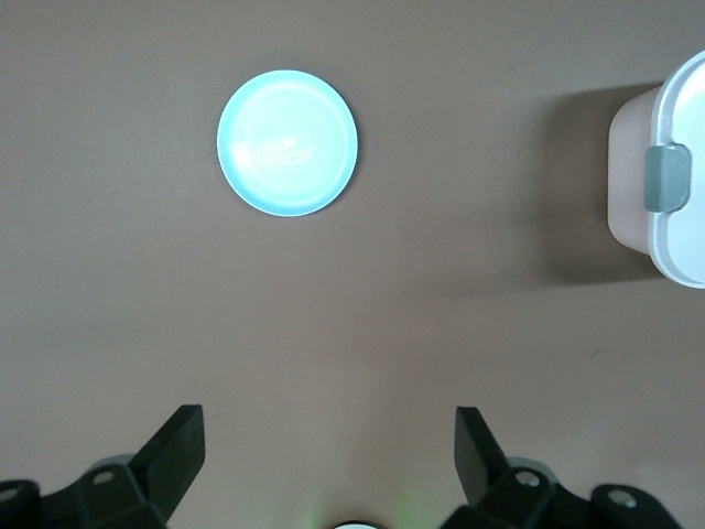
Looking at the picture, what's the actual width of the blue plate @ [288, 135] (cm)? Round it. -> 18 cm.
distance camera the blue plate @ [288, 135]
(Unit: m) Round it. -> 0.57 m.
